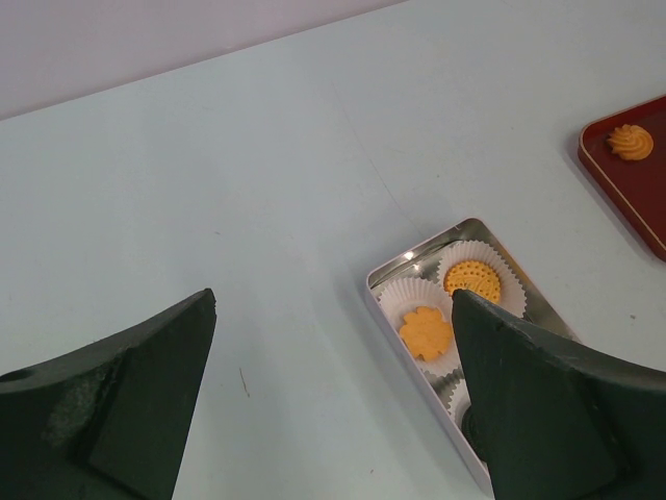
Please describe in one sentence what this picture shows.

Two dark gripper fingers extend over a pale tabletop on which a metal tray holds cookies in white paper cups, while a dark red tray with a swirled cookie is partly visible at the right edge.

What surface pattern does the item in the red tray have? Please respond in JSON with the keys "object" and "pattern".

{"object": "cookie", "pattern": "ridged swirl"}

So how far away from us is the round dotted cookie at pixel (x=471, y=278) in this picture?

351 millimetres

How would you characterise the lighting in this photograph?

The lighting is rather dim and diffuse, with only soft shadows.

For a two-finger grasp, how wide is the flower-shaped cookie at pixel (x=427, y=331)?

38 millimetres

